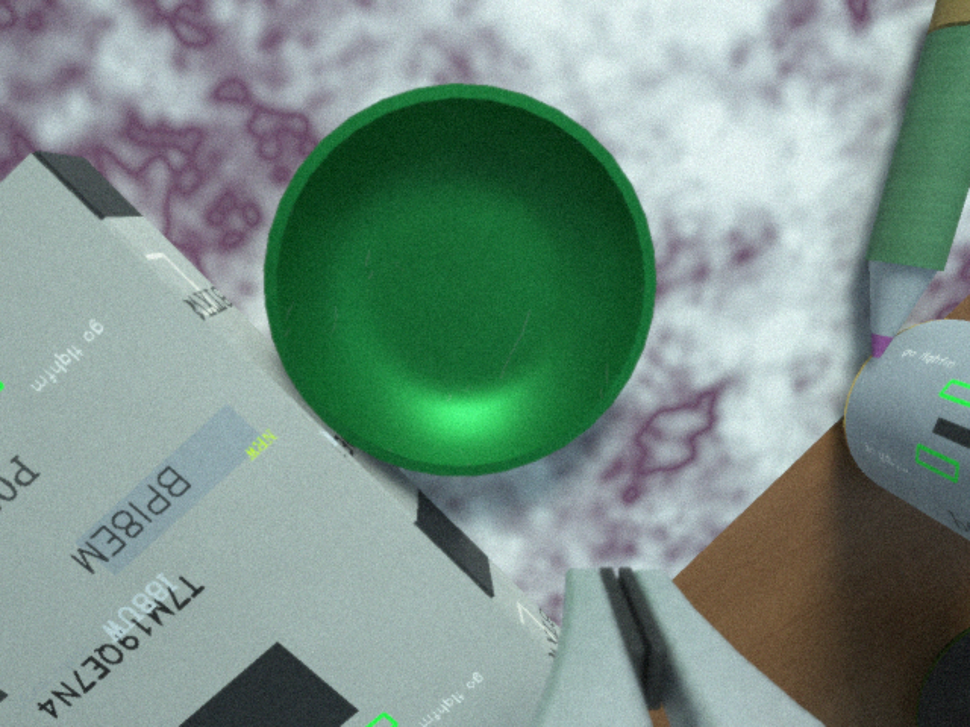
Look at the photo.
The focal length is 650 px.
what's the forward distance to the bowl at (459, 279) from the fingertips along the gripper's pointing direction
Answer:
The bowl at (459, 279): 8.3 centimeters.
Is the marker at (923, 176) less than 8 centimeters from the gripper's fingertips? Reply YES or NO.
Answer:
NO.
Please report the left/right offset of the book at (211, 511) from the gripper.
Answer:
My estimate is 8.5 centimeters to the left.
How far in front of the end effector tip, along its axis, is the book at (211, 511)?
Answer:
About 6.2 centimeters, forward only.
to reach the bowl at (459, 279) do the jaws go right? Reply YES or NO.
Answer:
NO.
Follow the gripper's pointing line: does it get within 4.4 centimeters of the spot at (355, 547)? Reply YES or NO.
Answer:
NO.
